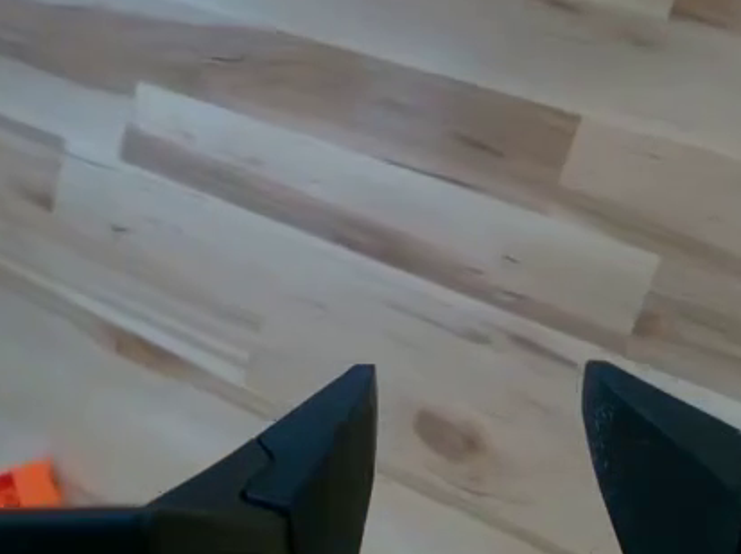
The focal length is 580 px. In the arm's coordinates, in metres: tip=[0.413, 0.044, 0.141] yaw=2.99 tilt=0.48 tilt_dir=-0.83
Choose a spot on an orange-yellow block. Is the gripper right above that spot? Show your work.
Orange-yellow block: pixel (22, 488)
Spot straight below the gripper: (588, 309)
Offset right in the picture ≈ -0.309 m
Offset up in the picture ≈ -0.114 m
Picture right, in the arm's axes = (cos(yaw), sin(yaw)) = (cos(2.99), sin(2.99)) = (-0.989, 0.151)
Picture up, in the arm's axes = (-sin(yaw), cos(yaw)) = (-0.151, -0.989)
Move = offset right * picture right + offset up * picture up = -0.309 * (-0.989, 0.151) + (-0.114) * (-0.151, -0.989) = (0.323, 0.066) m
New position = tip + move = (0.413, 0.044) + (0.323, 0.066) = (0.736, 0.110) m
Length of the move = sqrt(0.323^2 + 0.066^2) = 0.330 m
Lined up (within 0.02 m)? 0.330 >= 0.02, so no
